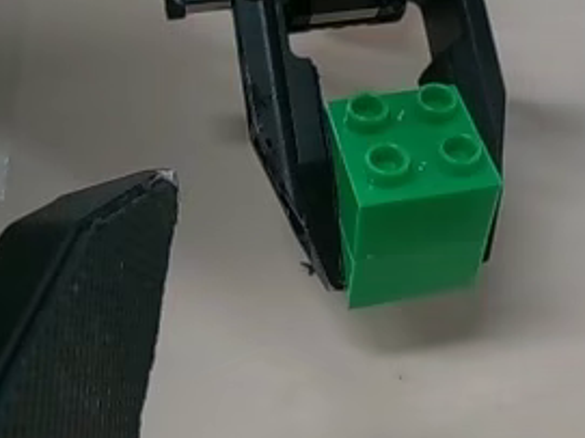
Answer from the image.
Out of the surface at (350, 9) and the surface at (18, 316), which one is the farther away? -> the surface at (350, 9)
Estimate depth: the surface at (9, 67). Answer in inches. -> 10.7 inches
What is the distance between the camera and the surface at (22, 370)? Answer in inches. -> 2.6 inches
